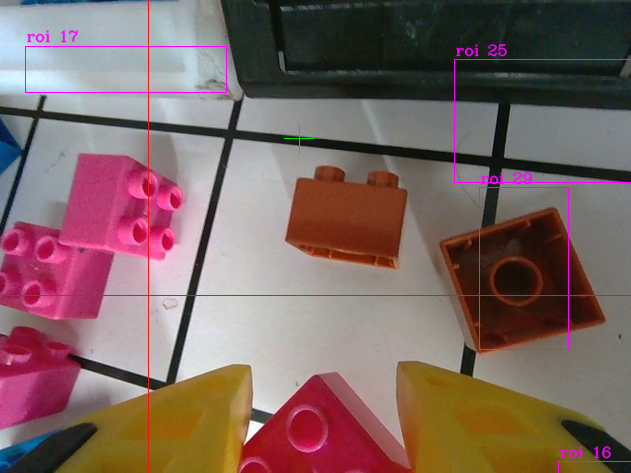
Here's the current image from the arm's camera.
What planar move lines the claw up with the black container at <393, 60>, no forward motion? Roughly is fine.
Roughly 2 centimetres right and 7 centimetres up.

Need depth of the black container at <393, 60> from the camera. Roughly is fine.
Around 11 centimetres.

